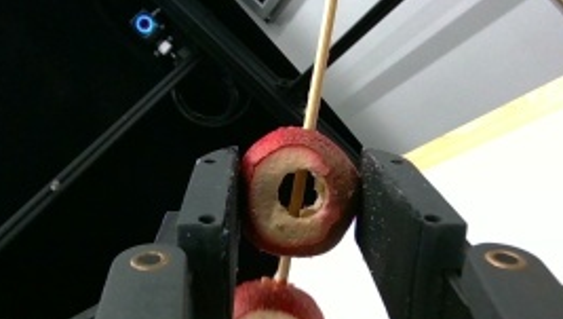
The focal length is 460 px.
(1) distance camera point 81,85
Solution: ~133.5 centimeters
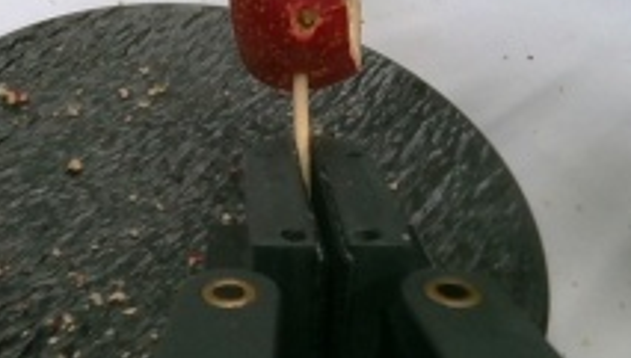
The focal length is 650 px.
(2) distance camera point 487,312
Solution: ~7.0 centimeters
